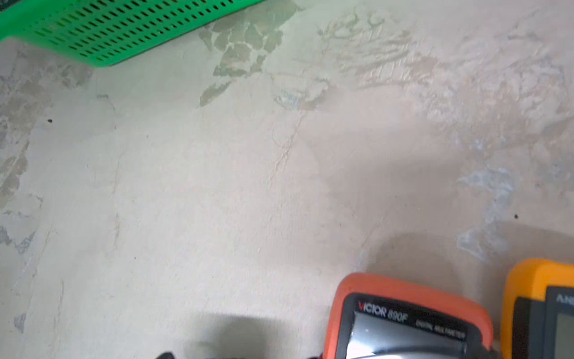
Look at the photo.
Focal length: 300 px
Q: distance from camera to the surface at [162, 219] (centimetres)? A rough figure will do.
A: 28 cm
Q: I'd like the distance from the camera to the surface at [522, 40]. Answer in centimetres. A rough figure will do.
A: 19 cm
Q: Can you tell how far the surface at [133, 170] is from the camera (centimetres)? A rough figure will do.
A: 31 cm
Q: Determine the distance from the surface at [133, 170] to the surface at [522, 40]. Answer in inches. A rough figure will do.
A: 13 in
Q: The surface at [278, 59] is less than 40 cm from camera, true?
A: Yes
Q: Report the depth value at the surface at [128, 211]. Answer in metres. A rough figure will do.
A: 0.30 m
